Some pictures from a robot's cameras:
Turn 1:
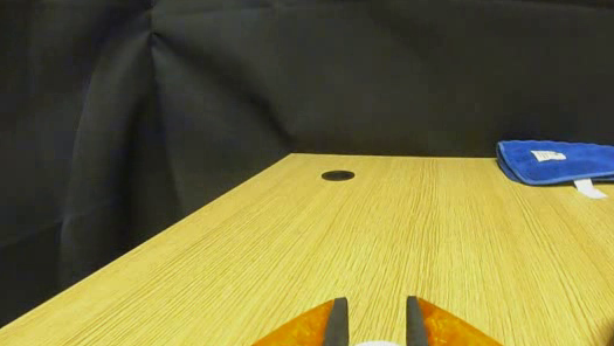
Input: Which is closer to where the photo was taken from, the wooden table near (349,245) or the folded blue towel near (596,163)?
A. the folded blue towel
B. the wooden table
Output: B. the wooden table
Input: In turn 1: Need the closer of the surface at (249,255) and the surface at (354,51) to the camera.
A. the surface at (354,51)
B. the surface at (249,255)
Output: B. the surface at (249,255)
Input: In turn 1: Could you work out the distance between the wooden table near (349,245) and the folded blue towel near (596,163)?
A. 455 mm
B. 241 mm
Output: A. 455 mm
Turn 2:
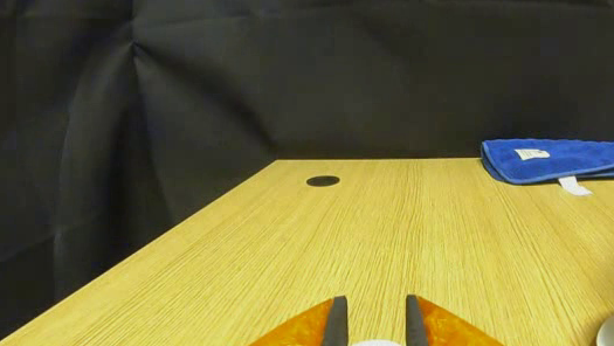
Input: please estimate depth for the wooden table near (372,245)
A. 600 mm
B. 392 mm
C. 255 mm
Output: B. 392 mm
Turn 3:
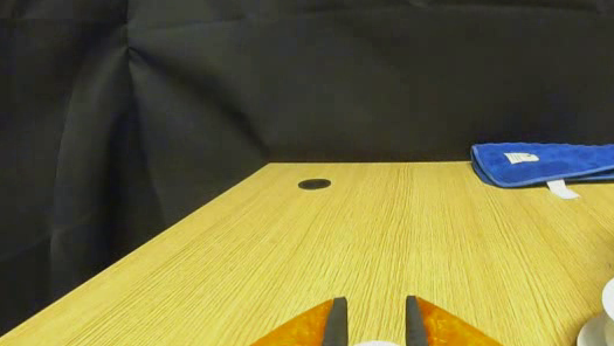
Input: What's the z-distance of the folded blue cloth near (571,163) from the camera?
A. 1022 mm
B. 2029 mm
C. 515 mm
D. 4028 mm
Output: C. 515 mm
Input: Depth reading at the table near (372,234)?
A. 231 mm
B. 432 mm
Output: B. 432 mm
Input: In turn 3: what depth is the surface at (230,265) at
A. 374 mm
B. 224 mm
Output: A. 374 mm
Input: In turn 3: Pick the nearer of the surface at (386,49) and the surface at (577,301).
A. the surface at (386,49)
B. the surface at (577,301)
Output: B. the surface at (577,301)
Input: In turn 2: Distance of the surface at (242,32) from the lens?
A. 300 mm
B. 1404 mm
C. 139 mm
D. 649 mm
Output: D. 649 mm
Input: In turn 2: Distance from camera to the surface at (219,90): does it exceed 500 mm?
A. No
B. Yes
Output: B. Yes
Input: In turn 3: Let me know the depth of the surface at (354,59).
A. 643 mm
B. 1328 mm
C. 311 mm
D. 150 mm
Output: A. 643 mm
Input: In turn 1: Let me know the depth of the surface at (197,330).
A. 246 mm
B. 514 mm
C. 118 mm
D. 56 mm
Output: A. 246 mm
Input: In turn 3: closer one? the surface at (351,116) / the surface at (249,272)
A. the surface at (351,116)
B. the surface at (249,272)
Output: B. the surface at (249,272)
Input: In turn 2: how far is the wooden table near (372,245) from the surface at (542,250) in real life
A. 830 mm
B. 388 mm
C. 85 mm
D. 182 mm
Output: D. 182 mm
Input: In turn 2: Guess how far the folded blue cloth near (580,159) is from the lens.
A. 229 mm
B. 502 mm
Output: B. 502 mm
